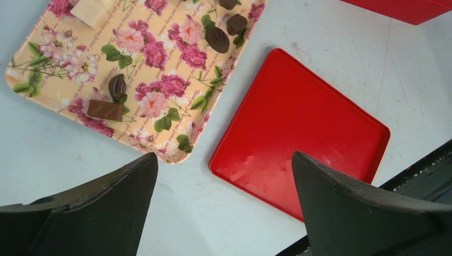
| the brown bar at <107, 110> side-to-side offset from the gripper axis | left by 136 millimeters |
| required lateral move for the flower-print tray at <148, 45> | left |
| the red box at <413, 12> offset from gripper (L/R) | right by 312 millimeters |
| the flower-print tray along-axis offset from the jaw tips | 181 millimeters |
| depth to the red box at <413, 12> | 377 millimeters |
